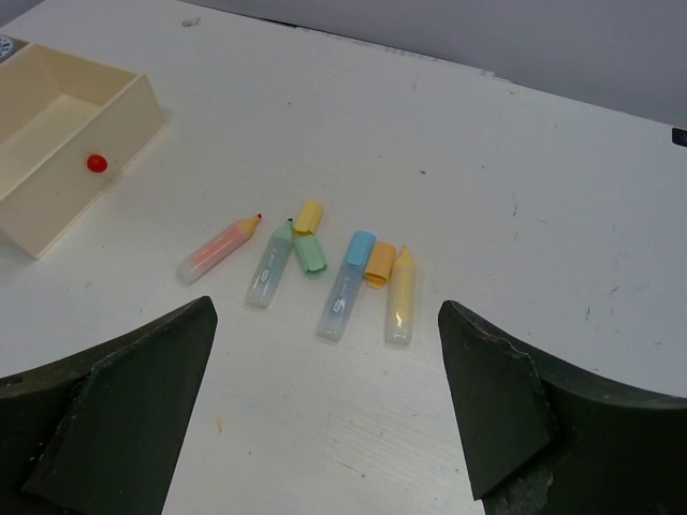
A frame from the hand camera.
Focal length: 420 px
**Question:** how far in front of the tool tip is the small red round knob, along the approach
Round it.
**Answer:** 0.28 m

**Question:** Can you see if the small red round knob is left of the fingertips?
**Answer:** yes

